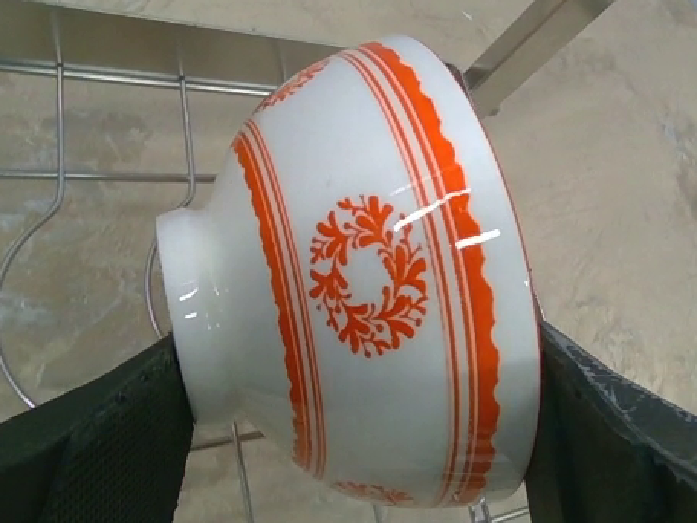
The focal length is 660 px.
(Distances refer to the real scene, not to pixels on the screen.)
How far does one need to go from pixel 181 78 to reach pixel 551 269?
0.682 ft

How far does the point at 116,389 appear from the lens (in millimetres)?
111

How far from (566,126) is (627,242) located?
0.261 feet

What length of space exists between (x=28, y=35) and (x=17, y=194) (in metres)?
0.066

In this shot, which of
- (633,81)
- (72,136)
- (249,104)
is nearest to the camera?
(72,136)

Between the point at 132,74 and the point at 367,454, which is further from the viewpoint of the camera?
the point at 132,74

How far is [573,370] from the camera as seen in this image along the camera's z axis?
11.3 cm

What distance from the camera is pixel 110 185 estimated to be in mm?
251

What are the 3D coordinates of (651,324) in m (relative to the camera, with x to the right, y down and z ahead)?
(0.169, 0.035, 0.353)

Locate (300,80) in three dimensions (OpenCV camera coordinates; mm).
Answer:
(-9, -36, 131)

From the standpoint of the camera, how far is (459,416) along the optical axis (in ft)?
0.366

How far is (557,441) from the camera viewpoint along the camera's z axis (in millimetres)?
119

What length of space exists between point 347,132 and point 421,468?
0.202ft

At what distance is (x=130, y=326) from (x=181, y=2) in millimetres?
153

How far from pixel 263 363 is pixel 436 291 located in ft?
0.118

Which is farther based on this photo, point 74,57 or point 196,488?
point 196,488

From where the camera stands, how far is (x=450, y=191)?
0.352 feet

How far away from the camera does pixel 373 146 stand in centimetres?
11.2

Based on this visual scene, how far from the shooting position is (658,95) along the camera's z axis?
0.452 metres

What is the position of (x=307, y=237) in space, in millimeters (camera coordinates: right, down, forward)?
(-7, -4, 113)

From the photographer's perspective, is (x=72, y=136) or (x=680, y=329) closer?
(x=72, y=136)

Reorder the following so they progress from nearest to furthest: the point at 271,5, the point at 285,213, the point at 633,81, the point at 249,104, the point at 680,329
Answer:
the point at 285,213 < the point at 249,104 < the point at 271,5 < the point at 680,329 < the point at 633,81

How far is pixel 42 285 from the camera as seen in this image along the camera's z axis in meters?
0.228
